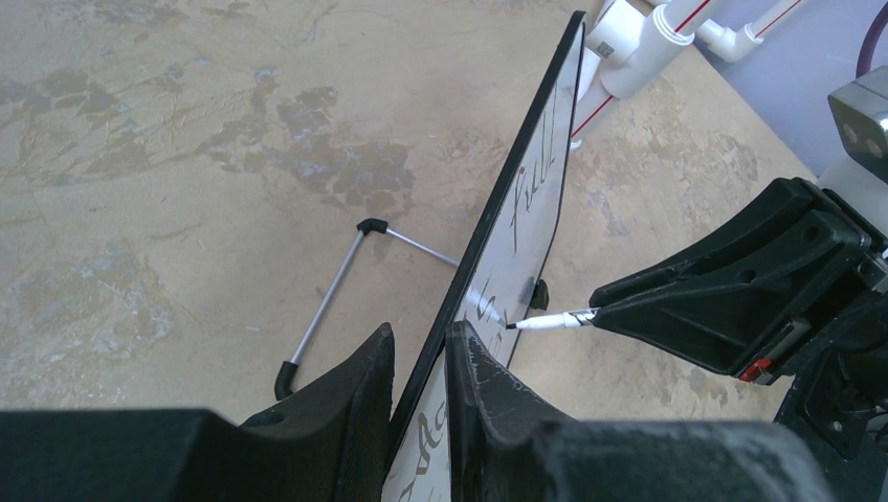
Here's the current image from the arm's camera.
1. If the thin metal leg at (439, 255) were pushed straight away from the marker at (578, 318), which way would it move from the camera's view, left or right?
A: left
B: right
A
2. In the camera image, if the gripper moves a little to the right, is it moving toward or away from the marker at (578, 318)?
A: away from
B: toward
B
3. Does `assert z(the marker at (578, 318)) <= z(the thin metal leg at (439, 255))` pass, with z the distance along the camera's optical axis?
A: yes
B: no
A
